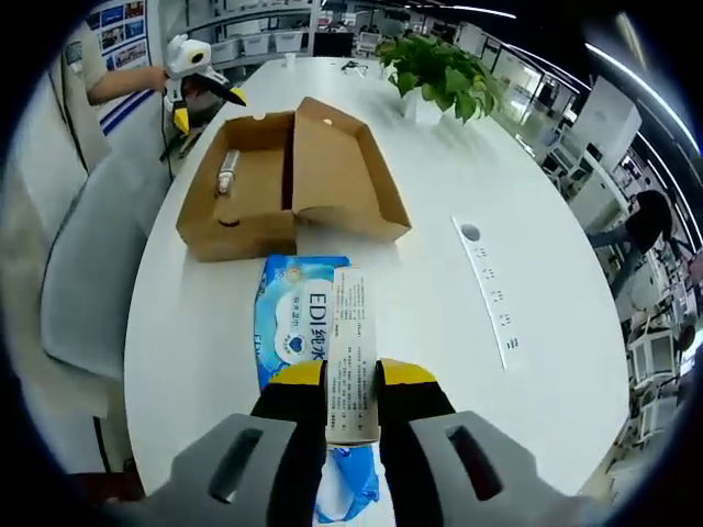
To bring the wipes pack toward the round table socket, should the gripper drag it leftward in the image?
no
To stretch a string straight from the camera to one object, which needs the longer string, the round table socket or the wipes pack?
the round table socket
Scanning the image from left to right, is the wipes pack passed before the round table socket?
yes
